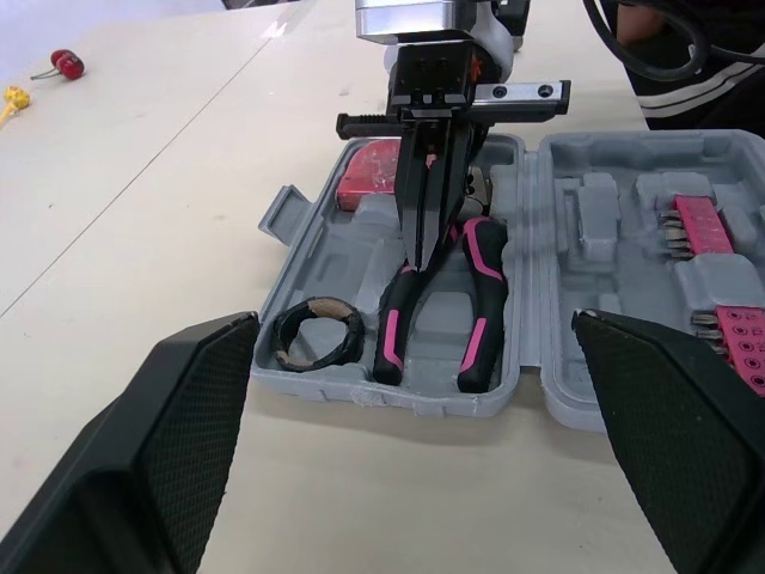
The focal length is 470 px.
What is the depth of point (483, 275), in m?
0.21
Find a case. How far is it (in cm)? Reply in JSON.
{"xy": [580, 202], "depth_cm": 24.3}
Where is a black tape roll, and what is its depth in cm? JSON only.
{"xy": [317, 307], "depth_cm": 22.4}
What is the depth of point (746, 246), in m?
0.21
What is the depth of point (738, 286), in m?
0.19
